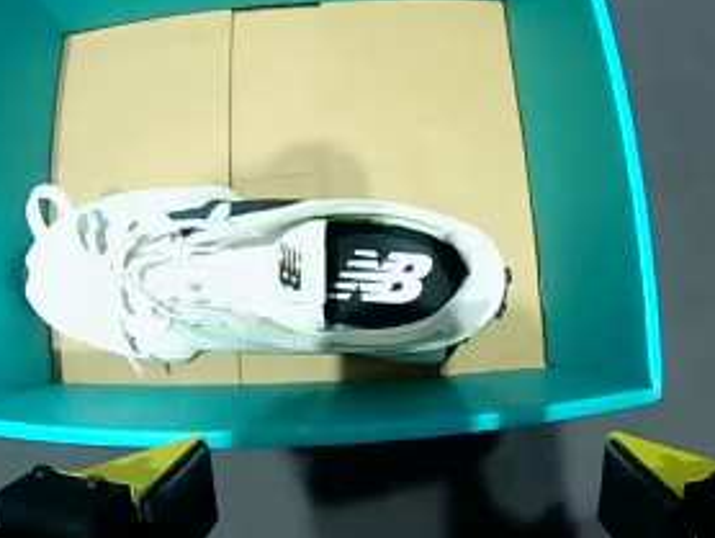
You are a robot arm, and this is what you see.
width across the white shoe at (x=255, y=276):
76 mm.
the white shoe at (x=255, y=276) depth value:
254 mm.
